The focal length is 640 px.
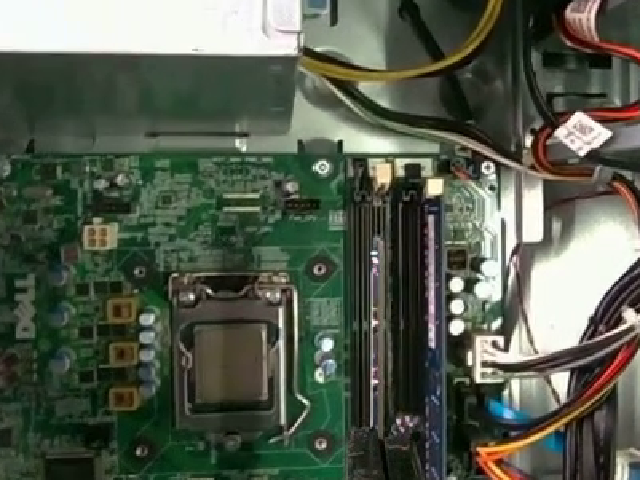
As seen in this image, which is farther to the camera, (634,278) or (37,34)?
(634,278)

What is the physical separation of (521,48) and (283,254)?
0.142m

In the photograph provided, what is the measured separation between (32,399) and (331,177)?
155mm

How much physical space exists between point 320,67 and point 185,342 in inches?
4.91

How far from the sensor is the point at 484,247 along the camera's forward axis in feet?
0.906

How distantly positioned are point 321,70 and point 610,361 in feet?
0.514

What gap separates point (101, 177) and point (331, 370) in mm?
123

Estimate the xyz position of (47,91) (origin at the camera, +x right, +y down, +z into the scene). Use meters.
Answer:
(-0.072, -0.039, 0.168)

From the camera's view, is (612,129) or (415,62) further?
(415,62)

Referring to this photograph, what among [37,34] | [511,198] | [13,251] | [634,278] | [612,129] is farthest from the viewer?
[511,198]

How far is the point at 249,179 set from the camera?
269 millimetres

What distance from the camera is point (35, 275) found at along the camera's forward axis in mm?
266

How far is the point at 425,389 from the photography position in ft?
0.872

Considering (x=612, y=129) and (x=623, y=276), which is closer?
(x=612, y=129)

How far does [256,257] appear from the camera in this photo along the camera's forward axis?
0.271m

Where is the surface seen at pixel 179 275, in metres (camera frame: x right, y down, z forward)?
(-0.058, 0.014, 0.266)

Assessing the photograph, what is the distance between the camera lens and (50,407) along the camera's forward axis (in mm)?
269

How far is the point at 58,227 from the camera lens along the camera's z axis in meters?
0.265

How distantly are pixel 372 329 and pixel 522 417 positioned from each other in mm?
69

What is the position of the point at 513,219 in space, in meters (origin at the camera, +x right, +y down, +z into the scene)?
(0.089, -0.010, 0.288)

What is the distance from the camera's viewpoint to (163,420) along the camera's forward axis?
272mm

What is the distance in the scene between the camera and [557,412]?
0.235 metres

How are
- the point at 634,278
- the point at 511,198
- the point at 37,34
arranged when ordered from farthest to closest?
the point at 511,198 > the point at 634,278 > the point at 37,34
